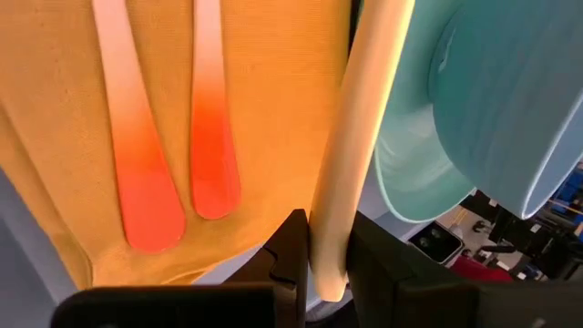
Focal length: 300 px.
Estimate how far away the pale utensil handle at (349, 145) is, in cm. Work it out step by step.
True span ≈ 1.2 cm
Opposite edges: (328, 140), (371, 151)
Span in the image = sqrt((371 - 328)^2 + (151 - 140)^2) = 44 px
Distance = focal length * true span / span in the image = 300 * 1.2 / 44 = 8.2 cm
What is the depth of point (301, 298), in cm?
7.0
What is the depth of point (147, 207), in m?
0.107
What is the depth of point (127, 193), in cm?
10.1
